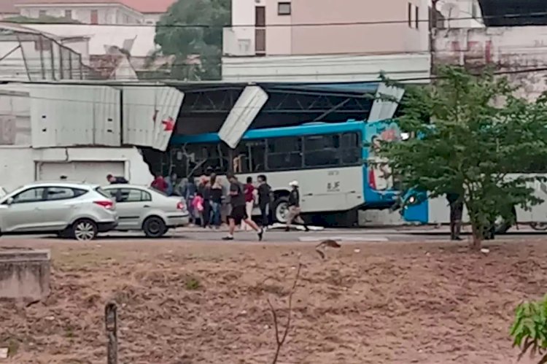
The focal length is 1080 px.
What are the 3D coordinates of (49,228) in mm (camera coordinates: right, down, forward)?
(-5157, 1077, 25016)

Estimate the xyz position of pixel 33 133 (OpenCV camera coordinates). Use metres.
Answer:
(-8.94, -1.82, 40.34)

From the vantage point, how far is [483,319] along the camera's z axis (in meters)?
15.9

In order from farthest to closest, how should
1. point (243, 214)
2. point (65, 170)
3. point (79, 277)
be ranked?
point (65, 170), point (243, 214), point (79, 277)

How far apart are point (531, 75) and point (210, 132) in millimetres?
12324

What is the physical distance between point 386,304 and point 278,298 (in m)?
1.62

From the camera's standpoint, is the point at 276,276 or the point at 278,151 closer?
the point at 276,276

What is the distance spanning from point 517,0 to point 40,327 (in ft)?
120

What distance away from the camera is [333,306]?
52.8 feet

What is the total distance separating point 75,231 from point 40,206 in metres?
1.02

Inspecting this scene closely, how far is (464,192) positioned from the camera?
18719mm

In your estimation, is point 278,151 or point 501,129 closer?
point 501,129

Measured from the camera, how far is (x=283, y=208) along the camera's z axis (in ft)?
109

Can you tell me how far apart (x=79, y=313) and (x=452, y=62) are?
28.0 m

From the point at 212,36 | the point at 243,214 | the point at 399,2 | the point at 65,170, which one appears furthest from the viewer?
the point at 212,36

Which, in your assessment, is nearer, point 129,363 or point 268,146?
point 129,363

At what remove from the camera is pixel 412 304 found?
643 inches

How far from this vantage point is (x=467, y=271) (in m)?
17.5

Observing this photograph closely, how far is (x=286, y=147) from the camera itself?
3375cm

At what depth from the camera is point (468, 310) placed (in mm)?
16156

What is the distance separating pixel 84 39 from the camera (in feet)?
168

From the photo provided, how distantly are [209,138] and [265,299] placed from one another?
797 inches

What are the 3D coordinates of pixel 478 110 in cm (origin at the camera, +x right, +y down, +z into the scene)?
(347, -121, 1833)
